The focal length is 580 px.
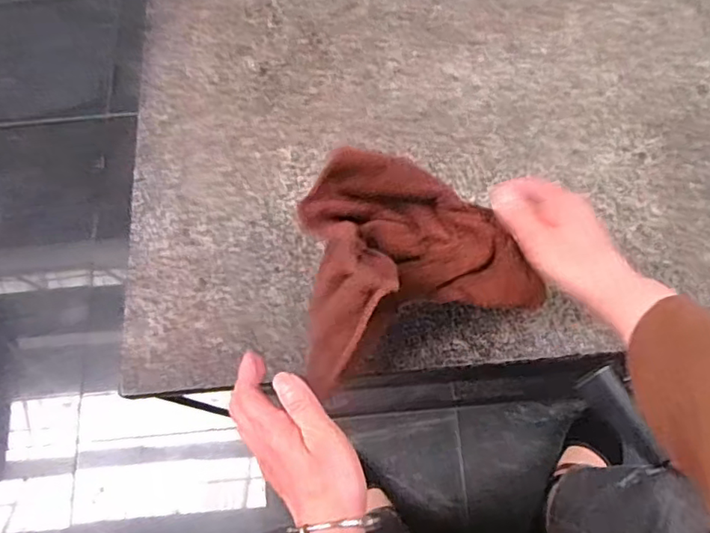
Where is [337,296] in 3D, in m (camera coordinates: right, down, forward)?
(-0.013, 0.023, 0.440)

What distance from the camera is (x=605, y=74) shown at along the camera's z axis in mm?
587

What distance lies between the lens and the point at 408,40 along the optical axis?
625 millimetres

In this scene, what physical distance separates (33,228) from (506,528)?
975mm

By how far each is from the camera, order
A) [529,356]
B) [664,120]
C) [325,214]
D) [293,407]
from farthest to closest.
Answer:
[664,120], [529,356], [325,214], [293,407]

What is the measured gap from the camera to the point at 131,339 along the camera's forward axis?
551mm

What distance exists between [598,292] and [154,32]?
0.55 meters

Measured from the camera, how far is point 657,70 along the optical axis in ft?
1.91

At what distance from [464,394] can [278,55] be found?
1.847ft

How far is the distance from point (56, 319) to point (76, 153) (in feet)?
1.09

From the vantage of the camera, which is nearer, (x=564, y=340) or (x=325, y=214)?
(x=325, y=214)

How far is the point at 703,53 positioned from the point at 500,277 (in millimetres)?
380

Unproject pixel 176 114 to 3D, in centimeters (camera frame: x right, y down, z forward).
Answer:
(-18.6, -15.8, 62.6)

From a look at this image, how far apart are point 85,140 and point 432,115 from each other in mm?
834

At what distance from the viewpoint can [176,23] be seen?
2.180 feet

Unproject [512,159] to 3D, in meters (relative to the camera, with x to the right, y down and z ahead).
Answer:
(0.157, -0.106, 0.568)

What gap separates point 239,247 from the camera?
572 mm

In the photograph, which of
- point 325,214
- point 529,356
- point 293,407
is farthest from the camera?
point 529,356

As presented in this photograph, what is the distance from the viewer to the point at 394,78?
0.61 metres

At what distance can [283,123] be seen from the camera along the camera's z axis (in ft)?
2.00

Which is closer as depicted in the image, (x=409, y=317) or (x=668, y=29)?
(x=409, y=317)

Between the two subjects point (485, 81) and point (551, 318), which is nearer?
point (551, 318)

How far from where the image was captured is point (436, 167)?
573mm
